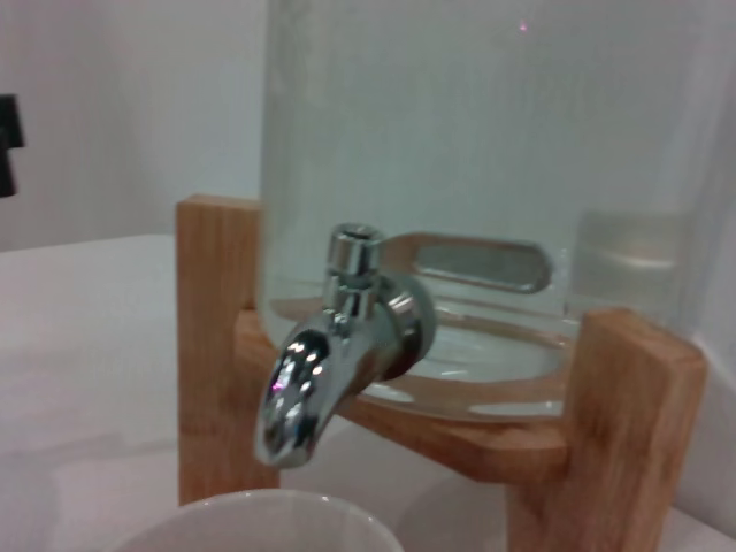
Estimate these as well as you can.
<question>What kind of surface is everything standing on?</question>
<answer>A plain white surface</answer>
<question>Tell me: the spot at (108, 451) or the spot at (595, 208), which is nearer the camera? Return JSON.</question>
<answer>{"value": "spot at (595, 208)"}</answer>
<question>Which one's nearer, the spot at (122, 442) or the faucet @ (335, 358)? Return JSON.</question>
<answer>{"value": "faucet @ (335, 358)"}</answer>
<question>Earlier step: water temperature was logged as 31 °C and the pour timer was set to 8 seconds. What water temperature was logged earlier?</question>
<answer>The logged water temperature was 31 °C.</answer>
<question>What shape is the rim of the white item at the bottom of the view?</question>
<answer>Its rim is round.</answer>
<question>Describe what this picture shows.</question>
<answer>A clear drink dispenser with a shiny metal tap sits on a wooden stand, with part of a white cup below the tap.</answer>
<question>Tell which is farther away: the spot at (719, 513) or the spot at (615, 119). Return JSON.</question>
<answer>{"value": "spot at (719, 513)"}</answer>
